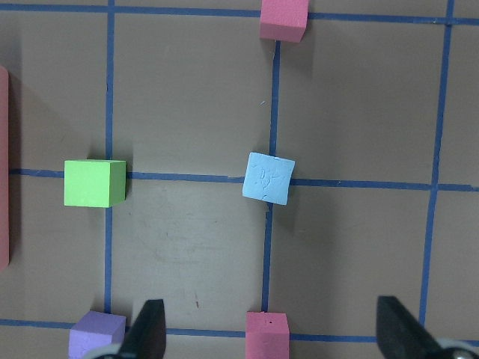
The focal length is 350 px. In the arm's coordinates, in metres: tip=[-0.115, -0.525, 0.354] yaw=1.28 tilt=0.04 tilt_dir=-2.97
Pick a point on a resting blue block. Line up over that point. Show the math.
Resting blue block: at (268, 172)
Going straight down, the gripper lands at: (254, 201)
Offset right in the picture ≈ 0.018 m
Offset up in the picture ≈ 0.047 m
Picture right, in the arm's axes = (cos(yaw), sin(yaw)) = (cos(1.28), sin(1.28)) = (0.287, 0.958)
Picture up, in the arm's axes = (-sin(yaw), cos(yaw)) = (-0.958, 0.287)
Move = offset right × picture right + offset up × picture up = 0.018 × (0.287, 0.958) + 0.047 × (-0.958, 0.287) = (-0.040, 0.031) m
Goal = tip + move = (-0.115, -0.525) + (-0.040, 0.031) = (-0.155, -0.494) m
Distance to move = √((-0.040)² + 0.031²) = 0.051 m
Lined up already (within 0.02 m)? 0.051 ≥ 0.02, so no
